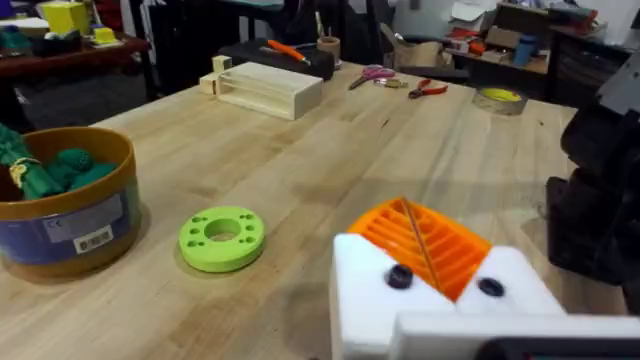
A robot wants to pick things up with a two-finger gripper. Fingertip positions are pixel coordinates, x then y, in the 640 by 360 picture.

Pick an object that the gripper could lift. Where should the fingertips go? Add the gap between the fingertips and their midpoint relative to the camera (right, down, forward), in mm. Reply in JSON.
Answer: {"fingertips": [[220, 285], [228, 238]], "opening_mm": 65, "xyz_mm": [-94, 78, 370]}

